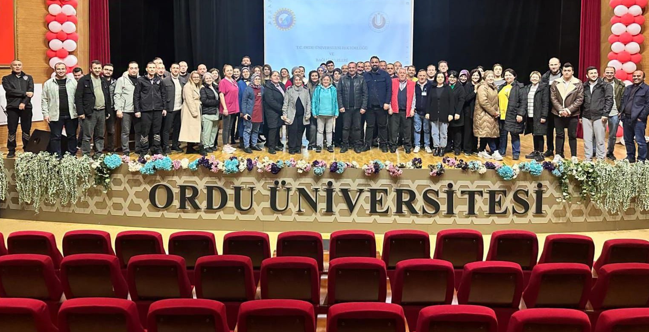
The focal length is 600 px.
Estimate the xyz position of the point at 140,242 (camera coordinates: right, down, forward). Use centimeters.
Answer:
(-148, 62, 486)

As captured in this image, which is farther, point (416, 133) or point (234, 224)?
point (416, 133)

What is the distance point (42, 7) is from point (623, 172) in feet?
33.2

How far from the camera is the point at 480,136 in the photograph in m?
8.99

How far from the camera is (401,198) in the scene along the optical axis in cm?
747

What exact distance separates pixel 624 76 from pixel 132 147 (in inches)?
353

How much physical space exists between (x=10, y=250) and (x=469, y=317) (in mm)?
3772

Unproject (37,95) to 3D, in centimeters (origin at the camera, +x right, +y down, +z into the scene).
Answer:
(-523, -129, 1102)

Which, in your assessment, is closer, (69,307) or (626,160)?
(69,307)

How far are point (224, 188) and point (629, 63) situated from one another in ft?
26.4

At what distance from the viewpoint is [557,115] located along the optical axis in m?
8.60

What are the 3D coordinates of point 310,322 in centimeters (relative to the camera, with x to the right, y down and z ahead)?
(-7, 75, 290)

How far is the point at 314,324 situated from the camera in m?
2.97

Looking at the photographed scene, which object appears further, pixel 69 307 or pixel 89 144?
pixel 89 144

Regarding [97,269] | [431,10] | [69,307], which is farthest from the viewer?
[431,10]

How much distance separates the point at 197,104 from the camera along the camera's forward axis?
9173 millimetres

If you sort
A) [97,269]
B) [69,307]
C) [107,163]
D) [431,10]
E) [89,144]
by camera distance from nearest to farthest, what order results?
[69,307] < [97,269] < [107,163] < [89,144] < [431,10]

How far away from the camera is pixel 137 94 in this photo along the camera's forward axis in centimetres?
889

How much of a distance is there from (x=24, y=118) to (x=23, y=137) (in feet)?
0.92

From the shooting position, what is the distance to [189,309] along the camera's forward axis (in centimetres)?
288

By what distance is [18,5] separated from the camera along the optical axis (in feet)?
35.8

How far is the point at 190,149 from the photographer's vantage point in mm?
9532

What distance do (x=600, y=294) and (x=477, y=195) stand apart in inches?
144
